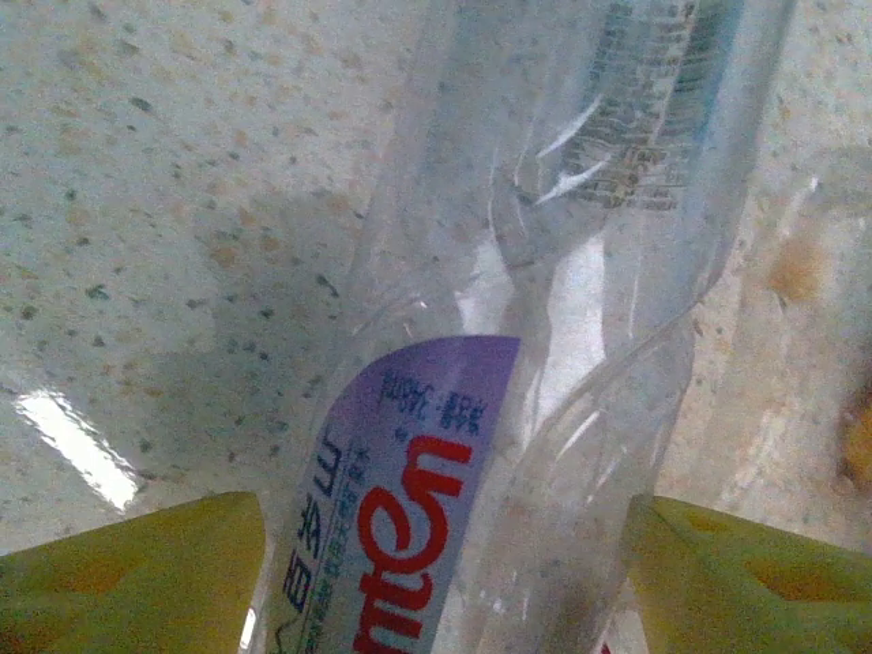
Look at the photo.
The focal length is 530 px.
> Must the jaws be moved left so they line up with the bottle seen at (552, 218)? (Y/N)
N
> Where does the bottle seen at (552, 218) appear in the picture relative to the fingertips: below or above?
above
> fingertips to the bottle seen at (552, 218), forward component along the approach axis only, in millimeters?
45 millimeters
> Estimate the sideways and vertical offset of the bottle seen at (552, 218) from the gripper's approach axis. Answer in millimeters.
23 millimeters right / 42 millimeters up
